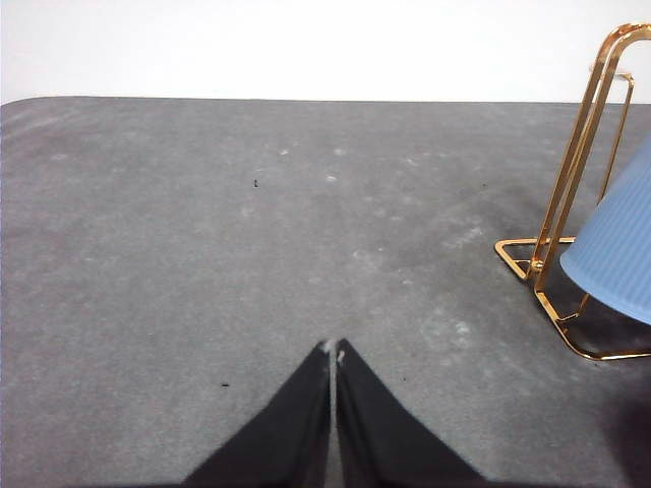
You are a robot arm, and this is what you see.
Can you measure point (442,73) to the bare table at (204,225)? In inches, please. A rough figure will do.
Looks like 19in.
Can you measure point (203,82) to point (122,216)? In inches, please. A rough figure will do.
Looks like 14in.
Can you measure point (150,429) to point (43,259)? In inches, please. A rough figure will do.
Looks like 8in.
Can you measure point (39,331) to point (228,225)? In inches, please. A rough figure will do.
Looks like 6in.
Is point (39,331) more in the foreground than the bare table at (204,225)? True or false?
true
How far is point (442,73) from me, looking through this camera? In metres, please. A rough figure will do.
Maybe 0.71m.
